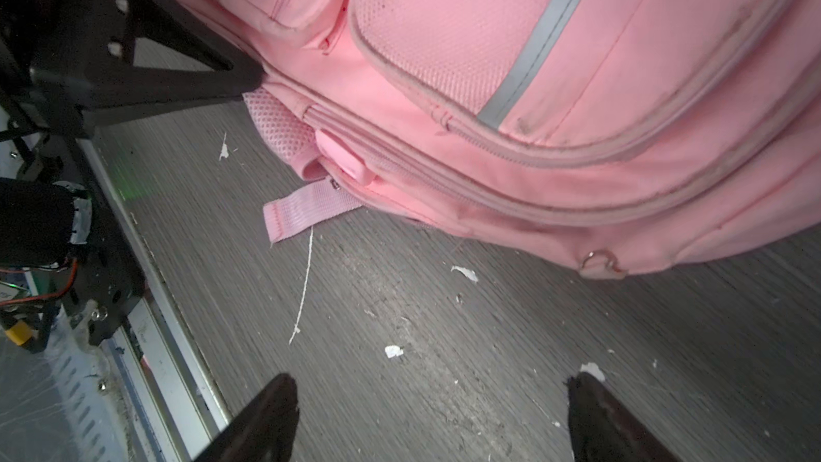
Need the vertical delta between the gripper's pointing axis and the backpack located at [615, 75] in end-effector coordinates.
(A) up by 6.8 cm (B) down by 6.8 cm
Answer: A
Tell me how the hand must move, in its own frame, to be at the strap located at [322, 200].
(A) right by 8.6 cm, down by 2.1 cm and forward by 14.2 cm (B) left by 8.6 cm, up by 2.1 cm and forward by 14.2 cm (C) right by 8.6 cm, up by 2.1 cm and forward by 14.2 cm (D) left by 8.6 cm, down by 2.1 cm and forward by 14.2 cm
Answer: D
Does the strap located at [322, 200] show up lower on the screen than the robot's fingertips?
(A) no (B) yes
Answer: A
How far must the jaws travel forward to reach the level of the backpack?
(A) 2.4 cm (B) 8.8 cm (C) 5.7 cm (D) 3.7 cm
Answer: C
